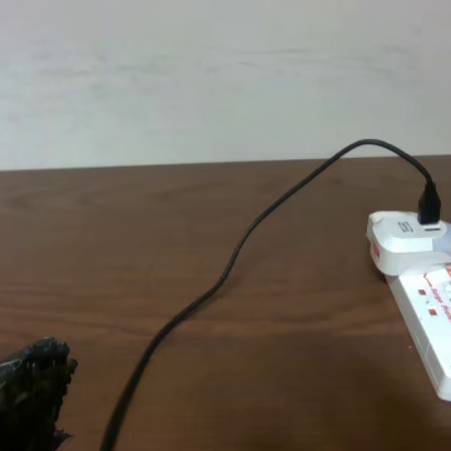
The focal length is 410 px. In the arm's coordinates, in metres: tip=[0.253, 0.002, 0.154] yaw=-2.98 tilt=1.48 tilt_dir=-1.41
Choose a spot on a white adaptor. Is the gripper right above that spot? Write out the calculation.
White adaptor: at (446, 308)
Spot straight below the gripper: below the image
Gap right in the image ≈ 0.131 m
Gap up in the image ≈ 0.166 m
Image right, in the arm's axes = (cos(yaw), sin(yaw)) = (cos(-2.98), sin(-2.98)) = (-0.987, -0.161)
Image up, in the arm's axes = (-sin(yaw), cos(yaw)) = (0.161, -0.987)
Move = gap right × image right + gap up × image up = 0.131 × (-0.987, -0.161) + 0.166 × (0.161, -0.987) = (-0.103, -0.185) m
New position = tip + move = (0.253, 0.002) + (-0.103, -0.185) = (0.150, -0.183) m
Length of the move = √((-0.103)² + (-0.185)²) = 0.212 m
Lined up (within 0.02 m)? 0.212 ≥ 0.02, so no
